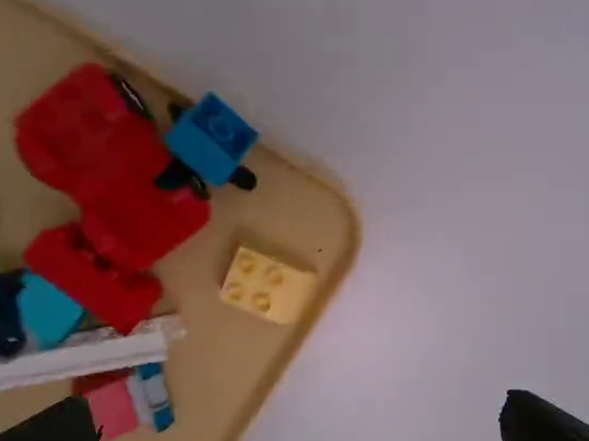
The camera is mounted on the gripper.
the wooden tray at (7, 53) separation from fingertips (cm)	23.4
gap fingertips the yellow block at (263, 286) (cm)	13.4
fingertips to the red block at (120, 297) (cm)	14.9
